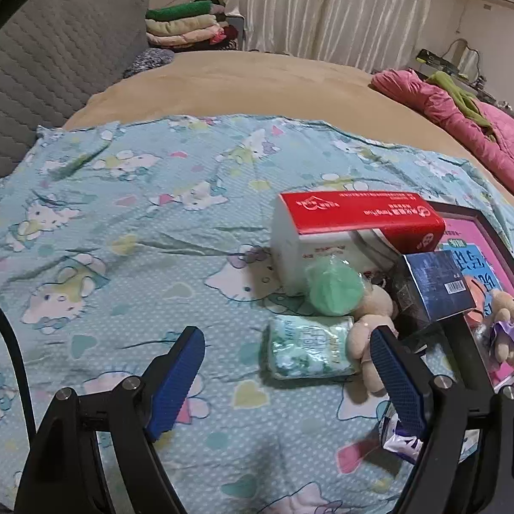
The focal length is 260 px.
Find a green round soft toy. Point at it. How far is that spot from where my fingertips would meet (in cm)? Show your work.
Where the fingertips would meet: pixel (288, 327), depth ≈ 13.1 cm
Green round soft toy: pixel (334, 285), depth ≈ 20.9 cm
Ahead = object depth - fingertip depth = 20.9 - 13.1 = 7.8 cm
Right of the fingertips ≈ 3.7 cm
Down from the fingertips ≈ -1.4 cm
Straight-line distance = sqrt(ahead^2 + right^2 + down^2) = sqrt(7.8^2 + 3.7^2 + (-1.4)^2) = 8.7 cm
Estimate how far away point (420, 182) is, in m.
0.48
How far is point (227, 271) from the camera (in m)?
0.27
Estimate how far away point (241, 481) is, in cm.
14.2
